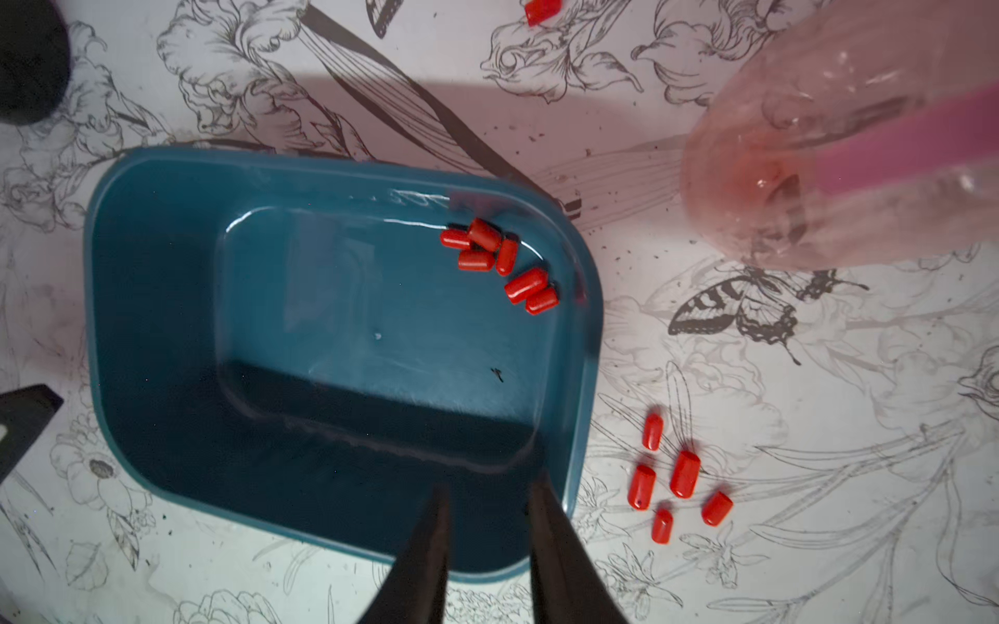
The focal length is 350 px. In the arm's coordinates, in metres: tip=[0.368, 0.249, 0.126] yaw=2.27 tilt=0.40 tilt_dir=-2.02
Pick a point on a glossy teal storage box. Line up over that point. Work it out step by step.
Glossy teal storage box: at (317, 373)
Going straight down, the gripper lands at: (526, 379)
Offset right in the picture ≈ -0.135 m
Offset up in the picture ≈ -0.004 m
Picture right, in the arm's axes = (cos(yaw), sin(yaw)) = (cos(2.27), sin(2.27)) = (-0.644, 0.765)
Picture up, in the arm's axes = (-sin(yaw), cos(yaw)) = (-0.765, -0.644)
Move = offset right × picture right + offset up × picture up = -0.135 × (-0.644, 0.765) + (-0.004) × (-0.765, -0.644) = (0.090, -0.101) m
New position = tip + move = (0.368, 0.249) + (0.090, -0.101) = (0.458, 0.148) m
Length of the move = √(0.090² + (-0.101)²) = 0.135 m
Lined up before moving (within 0.02 m)? 0.135 ≥ 0.02, so no
